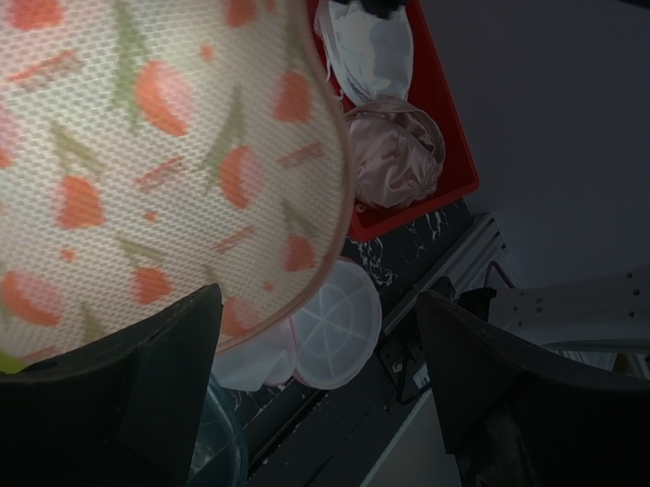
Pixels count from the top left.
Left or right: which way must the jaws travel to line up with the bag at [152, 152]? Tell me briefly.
Left!
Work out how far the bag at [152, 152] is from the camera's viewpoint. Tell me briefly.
17.3 centimeters or so.
